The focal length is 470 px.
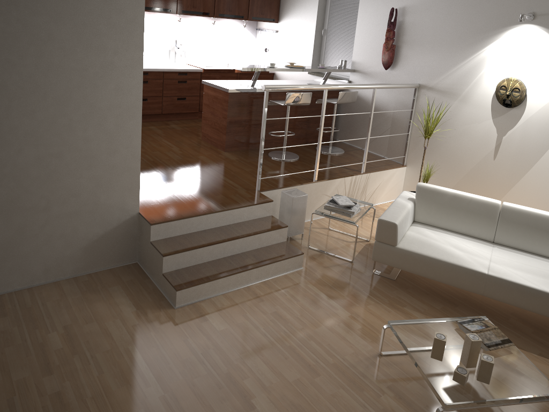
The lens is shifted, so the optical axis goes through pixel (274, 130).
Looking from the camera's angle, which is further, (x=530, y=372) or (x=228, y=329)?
(x=228, y=329)

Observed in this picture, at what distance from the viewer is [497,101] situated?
16.3 ft

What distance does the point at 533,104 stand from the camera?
468 centimetres

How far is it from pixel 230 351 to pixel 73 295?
128 cm

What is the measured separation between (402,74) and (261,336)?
385 centimetres

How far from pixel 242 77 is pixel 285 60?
0.78 meters

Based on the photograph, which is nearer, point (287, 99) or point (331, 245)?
point (331, 245)

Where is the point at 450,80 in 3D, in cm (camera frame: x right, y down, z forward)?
(202, -58, 541)

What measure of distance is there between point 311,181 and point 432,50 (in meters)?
2.16

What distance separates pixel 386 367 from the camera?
9.93 feet

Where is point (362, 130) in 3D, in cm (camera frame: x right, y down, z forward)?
(123, 0, 654)

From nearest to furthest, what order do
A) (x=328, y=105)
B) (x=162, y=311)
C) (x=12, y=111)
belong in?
(x=12, y=111)
(x=162, y=311)
(x=328, y=105)

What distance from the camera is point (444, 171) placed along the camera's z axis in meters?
5.54

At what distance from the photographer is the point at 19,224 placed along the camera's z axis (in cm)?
335

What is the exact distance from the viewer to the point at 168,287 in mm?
3503

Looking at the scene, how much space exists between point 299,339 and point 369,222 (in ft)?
7.37

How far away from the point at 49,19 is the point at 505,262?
384cm

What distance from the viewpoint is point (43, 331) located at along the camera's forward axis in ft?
10.0

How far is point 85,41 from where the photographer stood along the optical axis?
332cm

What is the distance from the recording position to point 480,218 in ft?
13.5

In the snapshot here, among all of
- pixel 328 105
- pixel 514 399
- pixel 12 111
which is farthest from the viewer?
pixel 328 105

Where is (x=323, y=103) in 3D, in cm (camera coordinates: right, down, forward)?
(51, -29, 488)
